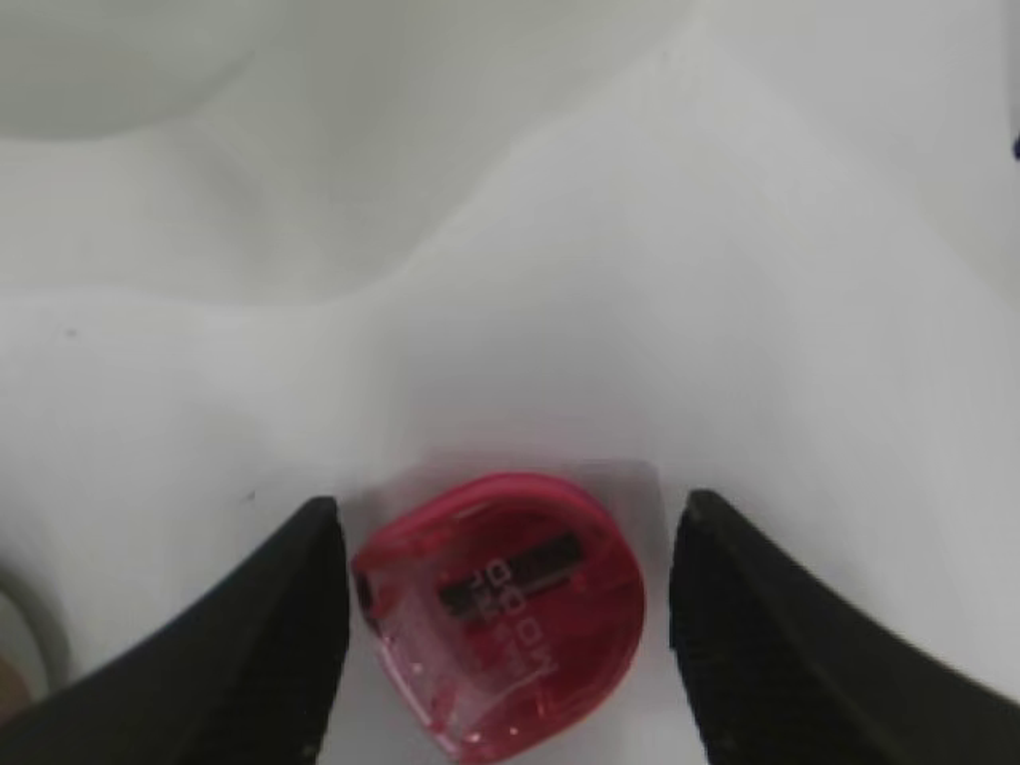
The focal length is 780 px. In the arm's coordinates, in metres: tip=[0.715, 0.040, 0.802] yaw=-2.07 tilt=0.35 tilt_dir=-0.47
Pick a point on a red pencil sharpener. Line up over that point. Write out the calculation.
Red pencil sharpener: pixel (498, 609)
Spot straight below the gripper: (505, 516)
Error right in the image ≈ -0.001 m
Error up in the image ≈ -0.011 m
Image right, in the arm's axes = (cos(yaw), sin(yaw)) = (cos(-2.07), sin(-2.07)) = (-0.479, -0.878)
Image up, in the arm's axes = (-sin(yaw), cos(yaw)) = (0.878, -0.479)
Move = error right * image right + error up * image up = -0.001 * (-0.479, -0.878) + (-0.011) * (0.878, -0.479) = (-0.009, 0.006) m
Goal = tip + move = (0.715, 0.040) + (-0.009, 0.006) = (0.706, 0.046) m
Distance to move = sqrt((-0.009)^2 + 0.006^2) = 0.011 m
Already lined up (within 0.02 m)? 0.011 < 0.02, so yes
